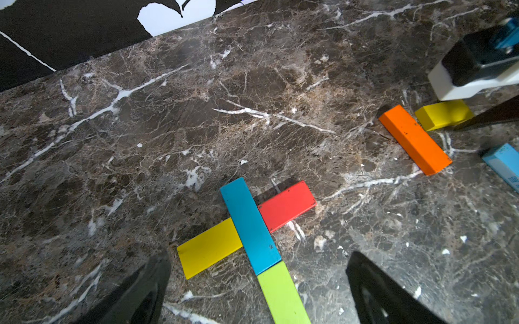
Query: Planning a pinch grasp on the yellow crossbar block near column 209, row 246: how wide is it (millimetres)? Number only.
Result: 30
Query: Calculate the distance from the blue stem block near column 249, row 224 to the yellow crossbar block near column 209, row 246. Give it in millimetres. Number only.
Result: 45
